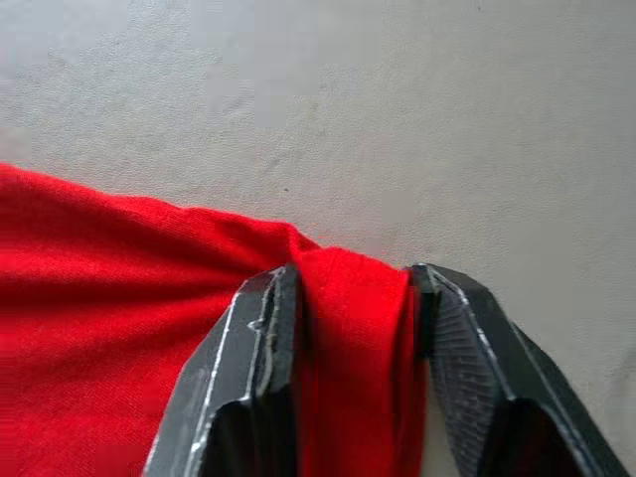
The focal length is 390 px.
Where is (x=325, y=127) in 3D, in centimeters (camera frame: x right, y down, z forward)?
(0.2, -3.1, 11.2)

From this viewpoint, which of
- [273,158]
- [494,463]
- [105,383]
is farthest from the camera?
[273,158]

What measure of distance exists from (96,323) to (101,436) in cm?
2.5

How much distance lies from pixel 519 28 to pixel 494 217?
59 millimetres

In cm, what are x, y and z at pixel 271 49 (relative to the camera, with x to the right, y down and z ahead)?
(-1.4, -5.6, 11.5)

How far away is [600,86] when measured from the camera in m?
0.11

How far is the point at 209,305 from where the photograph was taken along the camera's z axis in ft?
0.31

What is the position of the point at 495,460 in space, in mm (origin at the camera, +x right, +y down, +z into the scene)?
(30, 37, 64)

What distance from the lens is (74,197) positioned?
0.314ft

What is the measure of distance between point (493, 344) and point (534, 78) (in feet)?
0.29

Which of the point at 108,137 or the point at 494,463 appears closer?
the point at 494,463

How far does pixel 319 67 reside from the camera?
0.376 ft

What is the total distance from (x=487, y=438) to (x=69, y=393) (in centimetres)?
8.9

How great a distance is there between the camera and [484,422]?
0.06 m

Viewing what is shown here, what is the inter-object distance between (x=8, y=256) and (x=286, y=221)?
70 mm

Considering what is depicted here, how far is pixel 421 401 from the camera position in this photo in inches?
3.47

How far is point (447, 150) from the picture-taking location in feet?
0.36

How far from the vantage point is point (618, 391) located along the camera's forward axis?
10.0 centimetres

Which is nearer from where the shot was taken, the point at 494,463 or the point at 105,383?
the point at 494,463

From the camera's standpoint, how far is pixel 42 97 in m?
0.11

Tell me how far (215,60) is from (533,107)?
0.312 ft

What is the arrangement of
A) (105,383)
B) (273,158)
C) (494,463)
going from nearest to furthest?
(494,463)
(105,383)
(273,158)
